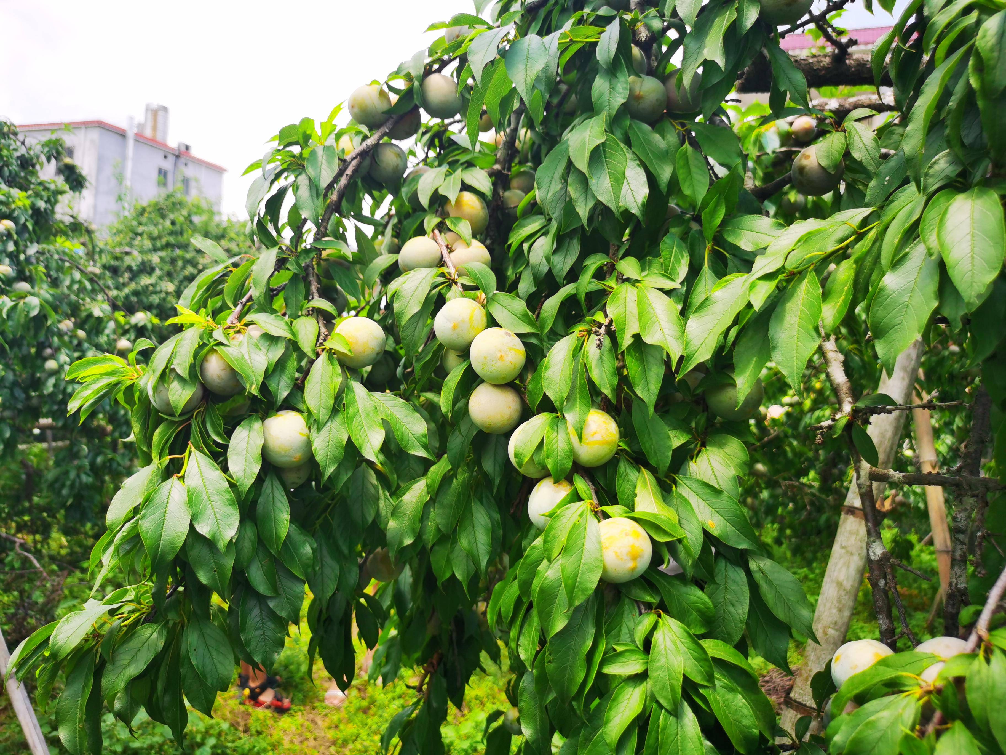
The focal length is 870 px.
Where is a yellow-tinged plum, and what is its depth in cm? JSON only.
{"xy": [856, 658], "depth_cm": 74.9}
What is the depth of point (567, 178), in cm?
88.5
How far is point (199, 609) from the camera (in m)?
0.864
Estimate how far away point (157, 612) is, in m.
0.869
